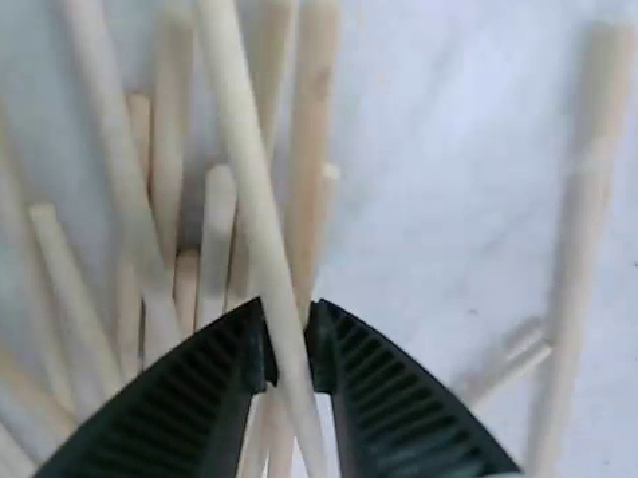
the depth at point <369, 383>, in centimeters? Somewhere near 10.3 centimeters.
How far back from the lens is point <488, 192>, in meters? Point <488, 192> sits about 0.117 meters away.
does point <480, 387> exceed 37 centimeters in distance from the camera Nope
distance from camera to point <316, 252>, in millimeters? 125 millimeters or so.
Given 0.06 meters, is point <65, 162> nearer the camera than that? Nope
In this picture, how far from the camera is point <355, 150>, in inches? It's 4.4 inches away.
